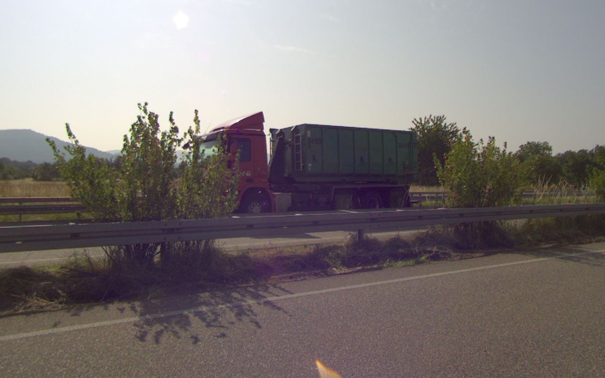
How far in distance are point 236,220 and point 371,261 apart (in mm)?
2609

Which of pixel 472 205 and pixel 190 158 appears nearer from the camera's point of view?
pixel 190 158

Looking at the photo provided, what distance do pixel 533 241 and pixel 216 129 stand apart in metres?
8.11

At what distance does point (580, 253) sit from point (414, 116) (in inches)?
2297

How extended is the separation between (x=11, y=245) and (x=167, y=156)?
2.27 metres

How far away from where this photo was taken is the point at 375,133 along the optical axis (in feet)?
60.4

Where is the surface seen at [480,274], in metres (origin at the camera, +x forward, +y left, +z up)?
(6.99, -2.47, -1.15)

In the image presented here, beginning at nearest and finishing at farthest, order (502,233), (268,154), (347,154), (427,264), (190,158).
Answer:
(190,158) → (427,264) → (502,233) → (268,154) → (347,154)

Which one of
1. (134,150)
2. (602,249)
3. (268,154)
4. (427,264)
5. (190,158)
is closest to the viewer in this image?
(134,150)

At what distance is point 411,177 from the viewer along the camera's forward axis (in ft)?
67.4

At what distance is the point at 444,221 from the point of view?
1096 centimetres

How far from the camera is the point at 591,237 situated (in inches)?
486

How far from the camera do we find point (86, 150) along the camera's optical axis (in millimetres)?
6552

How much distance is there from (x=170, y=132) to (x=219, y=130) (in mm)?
735

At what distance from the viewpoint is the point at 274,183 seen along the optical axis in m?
15.4

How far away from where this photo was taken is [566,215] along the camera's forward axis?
13916 millimetres

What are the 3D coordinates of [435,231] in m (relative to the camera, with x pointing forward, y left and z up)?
(10.51, -2.82, -0.87)

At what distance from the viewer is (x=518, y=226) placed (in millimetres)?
12273

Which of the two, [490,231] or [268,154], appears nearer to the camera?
[490,231]

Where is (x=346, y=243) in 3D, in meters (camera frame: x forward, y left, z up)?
(9.11, -0.81, -0.98)

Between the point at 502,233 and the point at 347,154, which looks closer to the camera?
the point at 502,233

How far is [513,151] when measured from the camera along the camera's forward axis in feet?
36.4

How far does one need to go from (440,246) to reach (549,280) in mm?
3092
